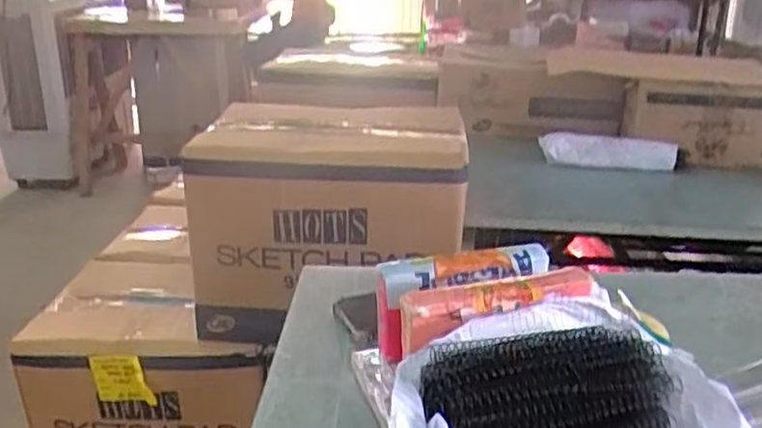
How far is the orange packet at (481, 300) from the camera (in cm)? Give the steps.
Opposite edges: (401, 338), (590, 274)
Physical span: about 15.9 cm
Span in the image = sqrt((590 - 401)^2 + (338 - 274)^2) = 200 px
Focal length: about 710 px
Distance = focal length * physical span / span in the image = 710 * 15.9 / 200 = 56.4 cm
